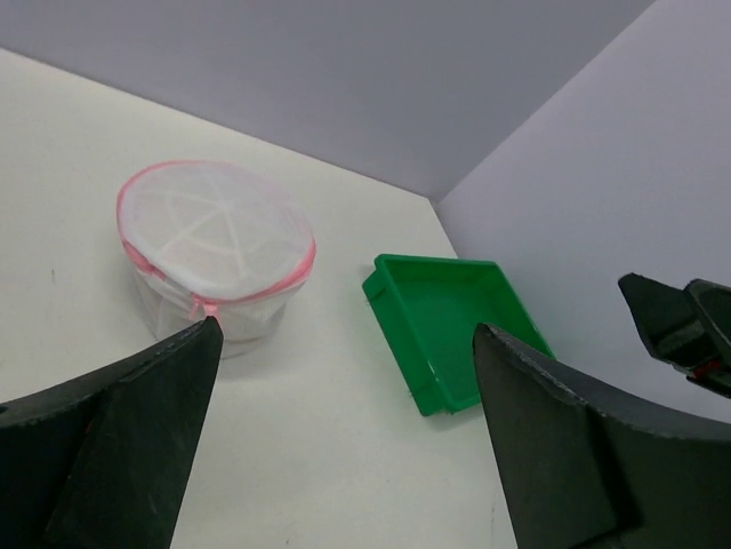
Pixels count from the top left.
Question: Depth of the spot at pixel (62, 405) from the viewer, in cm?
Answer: 7.8

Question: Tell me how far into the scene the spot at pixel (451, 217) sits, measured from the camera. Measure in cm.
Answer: 103.9

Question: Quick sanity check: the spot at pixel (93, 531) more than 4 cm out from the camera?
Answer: Yes

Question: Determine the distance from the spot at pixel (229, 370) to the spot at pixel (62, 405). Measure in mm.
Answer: 410

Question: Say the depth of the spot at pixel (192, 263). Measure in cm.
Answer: 34.6

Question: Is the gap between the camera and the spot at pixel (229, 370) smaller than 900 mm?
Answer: Yes

